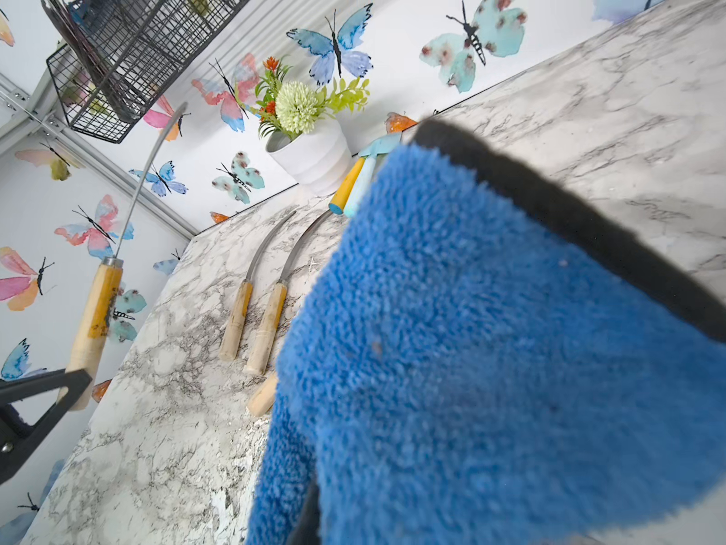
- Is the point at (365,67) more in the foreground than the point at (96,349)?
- No
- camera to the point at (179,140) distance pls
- Approximately 647 mm
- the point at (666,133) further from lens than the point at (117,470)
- No
